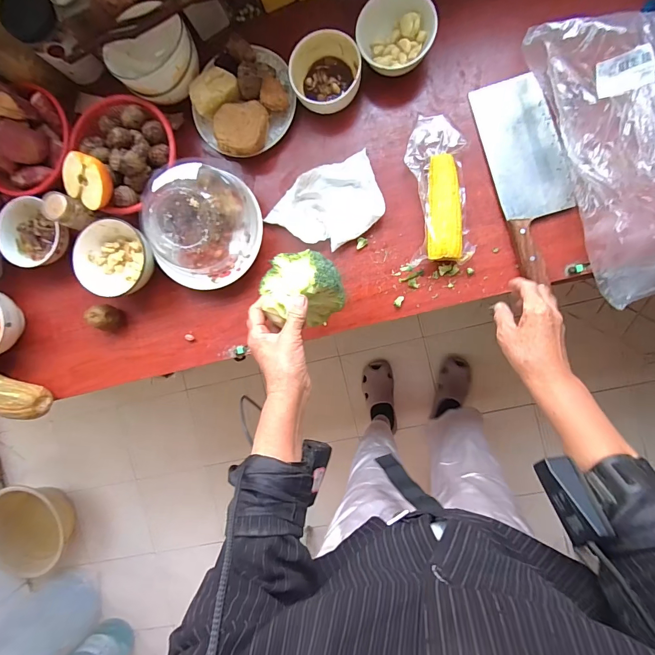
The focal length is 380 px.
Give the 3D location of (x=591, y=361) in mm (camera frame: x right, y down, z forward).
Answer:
(896, 116, 1276)

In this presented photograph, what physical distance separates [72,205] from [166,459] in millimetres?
1092

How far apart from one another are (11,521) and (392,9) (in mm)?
1909

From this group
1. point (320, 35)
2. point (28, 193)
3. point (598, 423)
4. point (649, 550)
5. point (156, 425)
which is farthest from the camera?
point (156, 425)

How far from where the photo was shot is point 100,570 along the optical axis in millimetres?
1436

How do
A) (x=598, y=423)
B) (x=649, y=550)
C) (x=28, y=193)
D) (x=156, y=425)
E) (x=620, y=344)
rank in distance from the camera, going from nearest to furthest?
(x=649, y=550), (x=598, y=423), (x=28, y=193), (x=620, y=344), (x=156, y=425)

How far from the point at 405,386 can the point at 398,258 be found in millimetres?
779

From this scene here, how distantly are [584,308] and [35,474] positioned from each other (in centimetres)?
205.3

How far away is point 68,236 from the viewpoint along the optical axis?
620mm

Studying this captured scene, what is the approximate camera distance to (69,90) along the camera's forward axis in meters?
0.647

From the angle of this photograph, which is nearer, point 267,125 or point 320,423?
point 267,125

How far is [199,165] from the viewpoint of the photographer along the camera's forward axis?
540 millimetres

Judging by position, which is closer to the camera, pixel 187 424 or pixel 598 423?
pixel 598 423

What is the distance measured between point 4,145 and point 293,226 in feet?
1.551

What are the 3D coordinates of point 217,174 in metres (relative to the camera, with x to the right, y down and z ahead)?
(-0.167, -0.232, 0.571)

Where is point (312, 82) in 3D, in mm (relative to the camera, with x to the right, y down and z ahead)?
(-23, -378, 581)

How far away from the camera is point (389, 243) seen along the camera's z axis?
1.936 ft

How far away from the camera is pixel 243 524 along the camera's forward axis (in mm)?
352

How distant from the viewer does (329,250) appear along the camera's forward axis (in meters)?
0.590

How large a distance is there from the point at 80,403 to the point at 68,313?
0.894 metres

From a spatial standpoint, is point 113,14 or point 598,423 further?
point 113,14

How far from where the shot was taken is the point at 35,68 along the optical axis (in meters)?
0.586

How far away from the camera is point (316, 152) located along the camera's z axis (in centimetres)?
59.9
